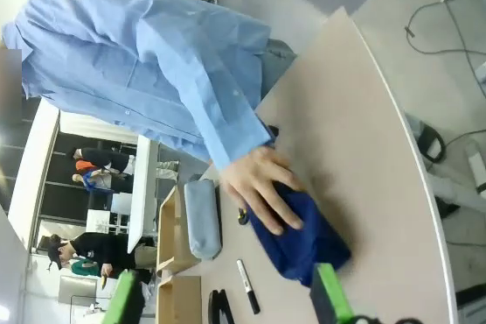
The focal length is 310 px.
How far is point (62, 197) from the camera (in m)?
5.378
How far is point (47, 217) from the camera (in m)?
5.266
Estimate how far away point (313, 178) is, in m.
0.497
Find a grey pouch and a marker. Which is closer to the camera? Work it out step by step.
Grey pouch: at (200, 195), depth: about 84.0 cm
Marker: at (250, 293), depth: about 61.1 cm
Comparison: 61.1 < 84.0
Closer to the camera: marker
